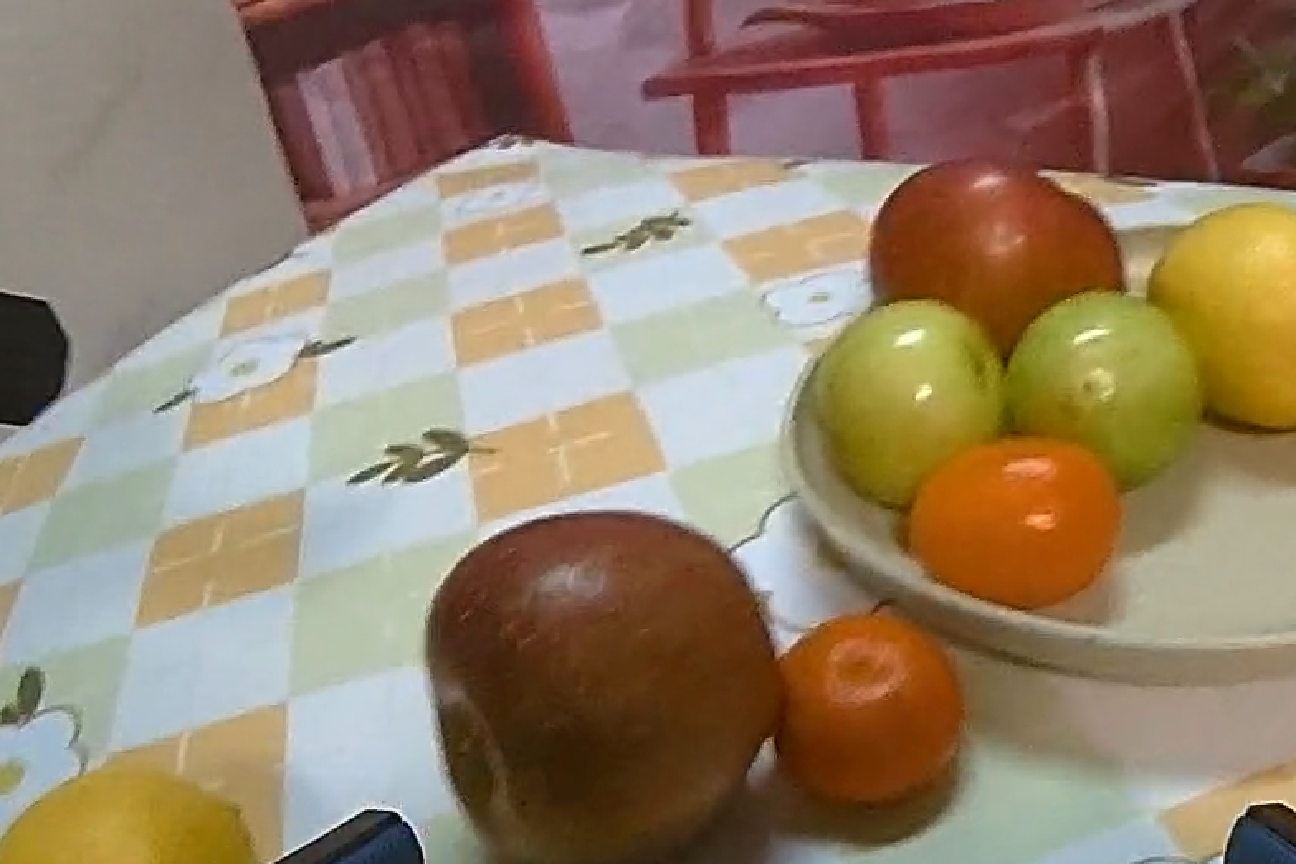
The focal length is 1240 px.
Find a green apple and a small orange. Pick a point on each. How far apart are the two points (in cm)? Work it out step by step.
Green apple: pixel (901, 390), depth ≈ 27.9 cm
Small orange: pixel (1012, 524), depth ≈ 24.9 cm
Offset in the image plane ≈ 3.7 cm
Depth offset = 27.9 − 24.9 = 3.0 cm
Distance = √(offset in the image plane² + depth offset²) = √(3.7² + 3.0²) = 4.8 cm
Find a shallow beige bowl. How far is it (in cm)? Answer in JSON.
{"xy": [1260, 554], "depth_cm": 26.8}
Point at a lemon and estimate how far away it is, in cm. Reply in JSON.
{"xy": [1278, 316], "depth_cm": 27.5}
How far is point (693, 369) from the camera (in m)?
0.397
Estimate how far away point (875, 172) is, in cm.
53.1
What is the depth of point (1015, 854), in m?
0.217
